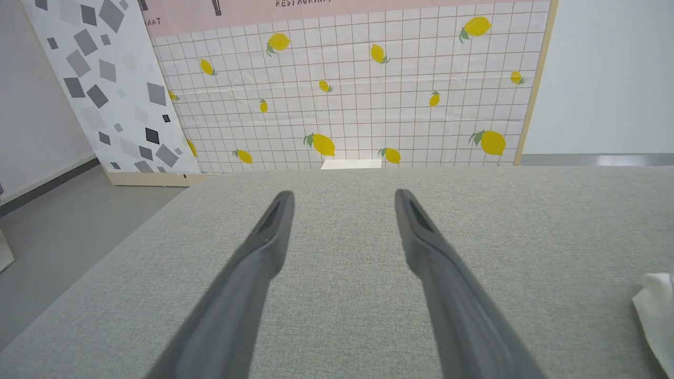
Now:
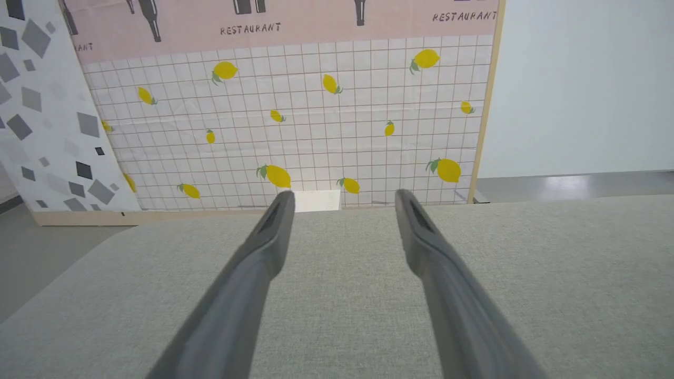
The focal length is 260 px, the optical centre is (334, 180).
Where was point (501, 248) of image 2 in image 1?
[542, 198]
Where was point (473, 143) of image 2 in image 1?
[520, 115]
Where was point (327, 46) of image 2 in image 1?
[376, 16]
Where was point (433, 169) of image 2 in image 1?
[476, 141]
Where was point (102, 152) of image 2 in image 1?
[168, 120]
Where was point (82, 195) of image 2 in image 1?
[150, 158]
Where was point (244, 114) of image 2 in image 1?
[294, 84]
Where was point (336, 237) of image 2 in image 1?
[389, 185]
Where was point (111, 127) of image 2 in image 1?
[176, 96]
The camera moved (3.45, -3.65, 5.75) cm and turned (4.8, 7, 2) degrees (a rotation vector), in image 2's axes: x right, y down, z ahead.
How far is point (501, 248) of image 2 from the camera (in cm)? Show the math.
In image 1: (542, 198)
Lens distortion: too large to triangulate
Depth by eye ≈ 29.8 cm
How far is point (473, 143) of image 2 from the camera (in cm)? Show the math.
In image 1: (520, 115)
Lens distortion: small
With the camera's turn undone = (520, 115) rotated by (-4.8, -7, -2) degrees = (471, 136)
Parallax in y = 136 − 143 = -7 px, too small to triangulate
Depth by eye ≈ 85.4 cm
